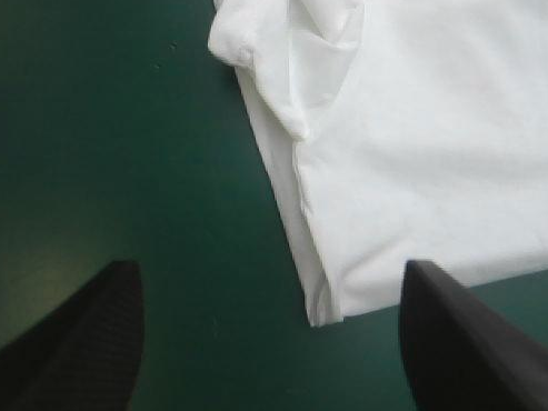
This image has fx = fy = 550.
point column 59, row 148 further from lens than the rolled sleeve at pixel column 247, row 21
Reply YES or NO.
YES.
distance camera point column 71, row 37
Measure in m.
About 0.289 meters.
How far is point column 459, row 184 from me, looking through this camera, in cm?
About 28.5 centimeters.
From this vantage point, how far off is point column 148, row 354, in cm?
About 29.0 centimeters.
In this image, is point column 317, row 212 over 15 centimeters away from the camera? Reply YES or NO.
YES.
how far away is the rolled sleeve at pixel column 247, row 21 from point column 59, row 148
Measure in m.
About 0.124 meters.
